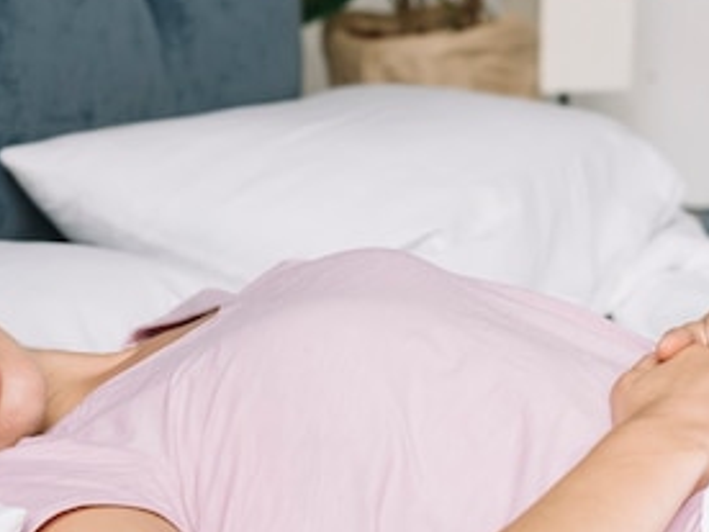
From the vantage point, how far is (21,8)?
1.91 metres

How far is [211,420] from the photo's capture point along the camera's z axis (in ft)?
4.11

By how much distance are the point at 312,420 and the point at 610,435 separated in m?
0.20

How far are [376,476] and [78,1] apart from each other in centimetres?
92

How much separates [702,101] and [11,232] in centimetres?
170

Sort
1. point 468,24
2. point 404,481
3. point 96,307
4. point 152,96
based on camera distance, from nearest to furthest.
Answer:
1. point 404,481
2. point 96,307
3. point 152,96
4. point 468,24

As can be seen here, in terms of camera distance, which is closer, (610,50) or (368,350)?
(368,350)

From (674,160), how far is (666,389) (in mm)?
2203

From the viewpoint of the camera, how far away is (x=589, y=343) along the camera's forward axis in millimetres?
1398

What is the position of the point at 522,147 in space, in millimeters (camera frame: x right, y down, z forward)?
(174, -122, 1972)

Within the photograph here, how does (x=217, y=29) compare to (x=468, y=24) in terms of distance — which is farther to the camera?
(x=468, y=24)

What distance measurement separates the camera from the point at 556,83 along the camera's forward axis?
9.78 feet

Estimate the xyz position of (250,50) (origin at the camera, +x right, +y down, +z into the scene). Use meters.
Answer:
(-0.12, -0.25, 2.25)

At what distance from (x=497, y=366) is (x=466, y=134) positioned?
0.74 metres

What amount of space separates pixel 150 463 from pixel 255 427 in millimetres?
72

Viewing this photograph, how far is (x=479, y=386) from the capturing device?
4.10 ft

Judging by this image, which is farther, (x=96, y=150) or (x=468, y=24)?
(x=468, y=24)

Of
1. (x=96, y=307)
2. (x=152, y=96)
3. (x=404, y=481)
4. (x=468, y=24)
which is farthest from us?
(x=468, y=24)

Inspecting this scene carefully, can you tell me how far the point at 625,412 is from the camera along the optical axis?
124 cm

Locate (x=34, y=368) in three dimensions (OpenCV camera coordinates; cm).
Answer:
(-24, 8, 142)

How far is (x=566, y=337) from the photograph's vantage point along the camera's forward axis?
4.56ft

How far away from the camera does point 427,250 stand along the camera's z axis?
72.5 inches

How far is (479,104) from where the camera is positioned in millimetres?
2071
